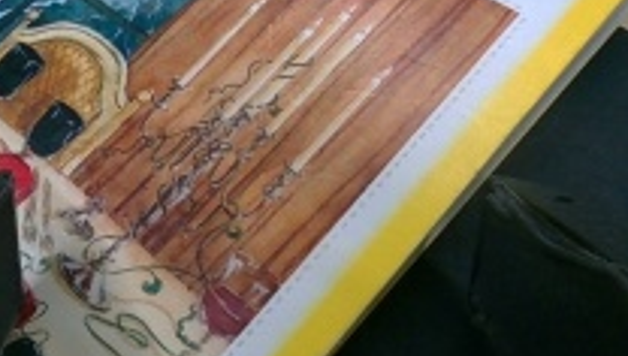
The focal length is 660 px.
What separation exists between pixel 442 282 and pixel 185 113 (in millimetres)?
46

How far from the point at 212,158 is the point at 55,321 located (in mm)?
33

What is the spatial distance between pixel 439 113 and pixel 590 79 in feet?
0.148

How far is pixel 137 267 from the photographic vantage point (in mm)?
91

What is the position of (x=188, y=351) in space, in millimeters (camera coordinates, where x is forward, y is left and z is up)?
(87, 17, -23)

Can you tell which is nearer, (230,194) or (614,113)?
(230,194)

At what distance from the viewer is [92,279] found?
0.091 m

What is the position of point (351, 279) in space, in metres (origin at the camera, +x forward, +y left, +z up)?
(0.091, -0.005, -0.014)

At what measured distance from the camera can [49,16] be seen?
0.364 ft

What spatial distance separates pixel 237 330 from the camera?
3.48 inches

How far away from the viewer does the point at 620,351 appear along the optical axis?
0.231 ft

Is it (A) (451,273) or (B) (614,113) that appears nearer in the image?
(A) (451,273)

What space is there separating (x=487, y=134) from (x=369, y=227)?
2.2 cm

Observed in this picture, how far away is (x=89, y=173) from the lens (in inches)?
3.80

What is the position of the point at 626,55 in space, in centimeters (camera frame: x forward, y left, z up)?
(13.3, -5.6, 2.3)

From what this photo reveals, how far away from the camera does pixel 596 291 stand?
73 mm

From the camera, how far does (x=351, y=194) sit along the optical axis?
9.5 centimetres

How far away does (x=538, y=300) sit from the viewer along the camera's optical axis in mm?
81

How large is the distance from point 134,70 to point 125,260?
32 mm
